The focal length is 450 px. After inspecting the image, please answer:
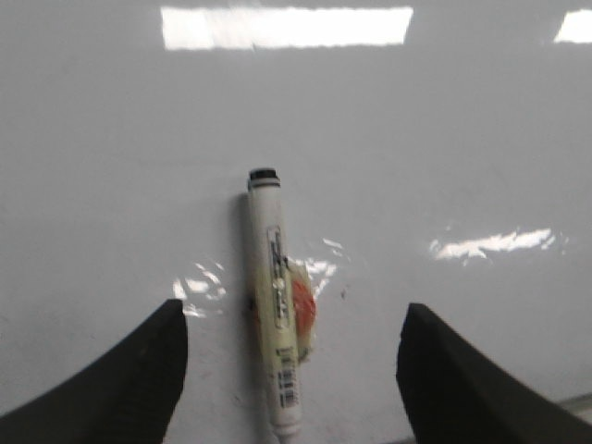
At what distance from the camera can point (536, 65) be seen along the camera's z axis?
0.944ft

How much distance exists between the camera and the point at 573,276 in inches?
10.70

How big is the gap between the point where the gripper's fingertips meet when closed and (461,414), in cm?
4.6

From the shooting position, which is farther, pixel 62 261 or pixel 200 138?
pixel 200 138

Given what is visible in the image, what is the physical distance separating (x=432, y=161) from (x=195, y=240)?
0.448ft

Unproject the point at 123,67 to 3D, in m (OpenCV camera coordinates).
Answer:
(-0.081, -0.064, 0.216)

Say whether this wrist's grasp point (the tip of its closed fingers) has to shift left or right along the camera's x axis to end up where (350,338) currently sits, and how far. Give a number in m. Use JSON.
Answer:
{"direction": "right", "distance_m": 0.027}

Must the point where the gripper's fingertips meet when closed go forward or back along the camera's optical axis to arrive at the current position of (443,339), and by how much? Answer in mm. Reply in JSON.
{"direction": "back", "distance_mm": 22}

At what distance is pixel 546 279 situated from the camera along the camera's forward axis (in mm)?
266

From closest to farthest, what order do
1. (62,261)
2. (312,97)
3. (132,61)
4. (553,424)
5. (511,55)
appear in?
(553,424), (62,261), (132,61), (312,97), (511,55)

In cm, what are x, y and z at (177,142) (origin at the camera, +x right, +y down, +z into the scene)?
(-5.7, -2.9, 21.7)

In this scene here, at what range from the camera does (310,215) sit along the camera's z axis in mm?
230

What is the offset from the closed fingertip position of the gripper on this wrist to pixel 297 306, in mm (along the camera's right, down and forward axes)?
(1, 14, 92)

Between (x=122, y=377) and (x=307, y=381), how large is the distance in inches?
6.15

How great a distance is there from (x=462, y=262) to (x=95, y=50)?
21.5cm

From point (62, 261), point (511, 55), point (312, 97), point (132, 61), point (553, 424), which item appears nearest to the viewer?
point (553, 424)

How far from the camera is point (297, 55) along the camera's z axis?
0.24 meters

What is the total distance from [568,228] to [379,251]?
12.6cm

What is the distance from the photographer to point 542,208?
0.893 feet

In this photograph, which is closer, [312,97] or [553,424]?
[553,424]

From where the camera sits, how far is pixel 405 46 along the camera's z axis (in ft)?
0.86

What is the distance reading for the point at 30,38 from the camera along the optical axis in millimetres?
207

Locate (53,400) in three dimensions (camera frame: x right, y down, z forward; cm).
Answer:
(-3.7, 3.0, 6.9)

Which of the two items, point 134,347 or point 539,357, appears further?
point 539,357

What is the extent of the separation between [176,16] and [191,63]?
0.082 feet

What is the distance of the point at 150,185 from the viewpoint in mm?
211

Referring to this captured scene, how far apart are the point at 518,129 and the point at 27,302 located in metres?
0.27
